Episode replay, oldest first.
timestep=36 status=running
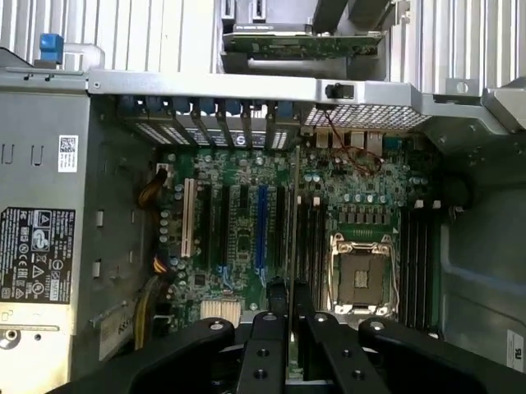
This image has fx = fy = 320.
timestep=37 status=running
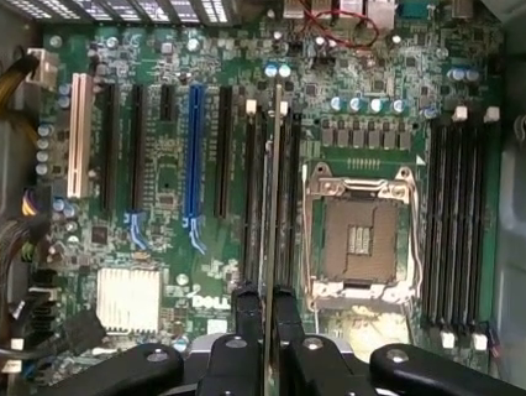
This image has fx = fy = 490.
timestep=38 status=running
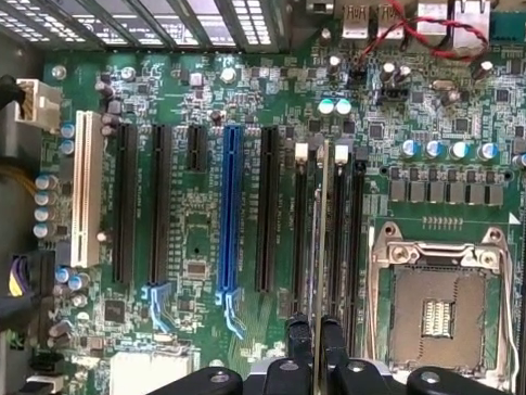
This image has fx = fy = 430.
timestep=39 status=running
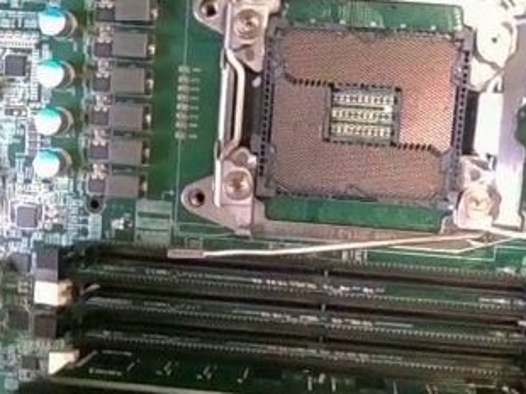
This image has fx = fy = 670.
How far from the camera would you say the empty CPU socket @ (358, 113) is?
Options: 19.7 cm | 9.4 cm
19.7 cm
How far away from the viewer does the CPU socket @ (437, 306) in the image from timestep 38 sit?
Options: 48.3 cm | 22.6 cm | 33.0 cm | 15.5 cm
22.6 cm
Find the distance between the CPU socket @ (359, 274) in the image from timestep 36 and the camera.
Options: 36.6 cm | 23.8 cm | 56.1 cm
36.6 cm
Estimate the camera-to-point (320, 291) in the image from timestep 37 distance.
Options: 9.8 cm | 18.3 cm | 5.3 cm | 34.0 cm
34.0 cm
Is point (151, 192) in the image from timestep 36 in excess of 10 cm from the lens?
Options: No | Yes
Yes
